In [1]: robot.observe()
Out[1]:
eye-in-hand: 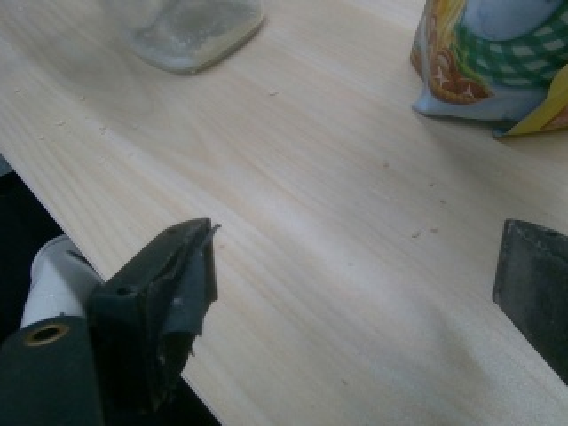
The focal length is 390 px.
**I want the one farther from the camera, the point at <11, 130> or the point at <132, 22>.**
The point at <132, 22>.

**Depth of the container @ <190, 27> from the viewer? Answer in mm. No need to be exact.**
Approx. 223 millimetres.

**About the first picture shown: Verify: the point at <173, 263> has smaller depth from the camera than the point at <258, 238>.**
Yes.

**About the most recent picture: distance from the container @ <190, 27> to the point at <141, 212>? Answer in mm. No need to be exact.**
Approx. 120 millimetres.

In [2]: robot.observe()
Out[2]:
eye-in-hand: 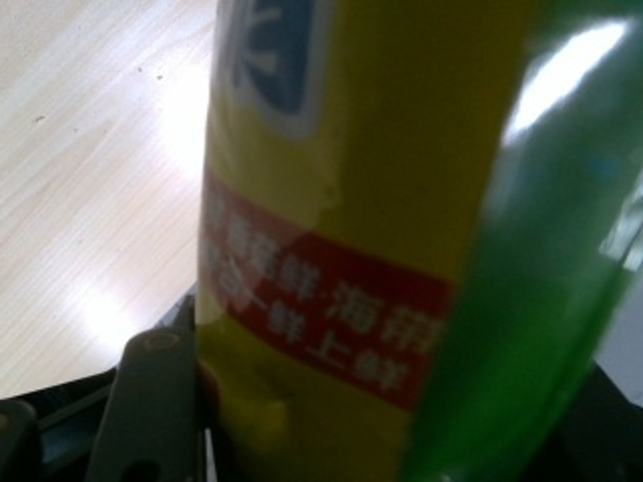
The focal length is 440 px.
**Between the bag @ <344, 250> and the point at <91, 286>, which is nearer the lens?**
The bag @ <344, 250>.

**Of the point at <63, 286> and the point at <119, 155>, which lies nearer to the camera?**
The point at <119, 155>.

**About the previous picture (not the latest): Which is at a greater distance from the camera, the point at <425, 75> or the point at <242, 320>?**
The point at <425, 75>.

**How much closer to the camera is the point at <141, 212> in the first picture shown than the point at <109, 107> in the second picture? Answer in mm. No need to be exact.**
74 millimetres.

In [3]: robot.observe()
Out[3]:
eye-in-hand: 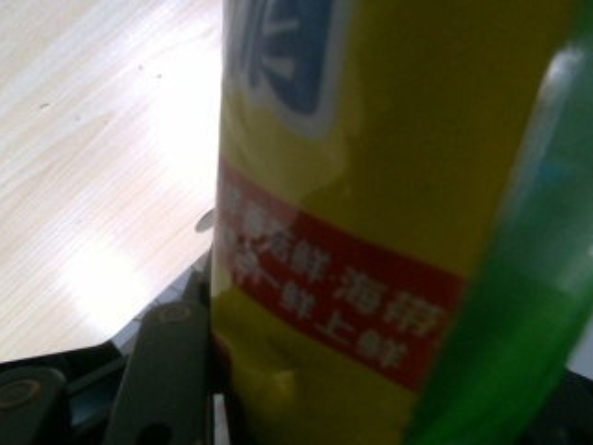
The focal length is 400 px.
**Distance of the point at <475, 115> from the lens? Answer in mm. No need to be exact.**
Approx. 46 millimetres.

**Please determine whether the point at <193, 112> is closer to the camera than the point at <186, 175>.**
Yes.

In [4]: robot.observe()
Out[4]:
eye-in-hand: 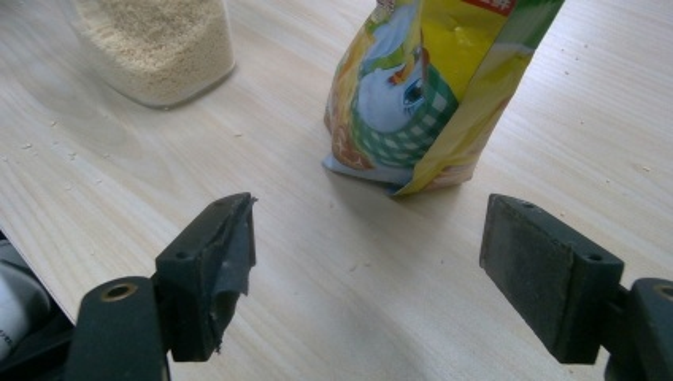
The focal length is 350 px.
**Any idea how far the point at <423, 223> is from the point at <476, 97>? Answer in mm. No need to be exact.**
Approx. 88 millimetres.

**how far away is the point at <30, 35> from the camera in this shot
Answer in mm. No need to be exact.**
Approx. 238 millimetres.

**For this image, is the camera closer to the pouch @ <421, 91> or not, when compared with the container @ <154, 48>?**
Yes.

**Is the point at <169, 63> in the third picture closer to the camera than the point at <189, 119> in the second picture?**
Yes.

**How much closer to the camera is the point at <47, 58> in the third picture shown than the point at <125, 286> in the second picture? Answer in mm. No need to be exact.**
237 millimetres.

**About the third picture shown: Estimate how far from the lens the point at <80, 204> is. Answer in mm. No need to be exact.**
Approx. 302 millimetres.

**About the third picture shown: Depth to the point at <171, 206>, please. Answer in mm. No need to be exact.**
Approx. 411 millimetres.

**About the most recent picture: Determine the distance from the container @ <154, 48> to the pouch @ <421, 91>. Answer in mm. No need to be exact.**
Approx. 151 millimetres.

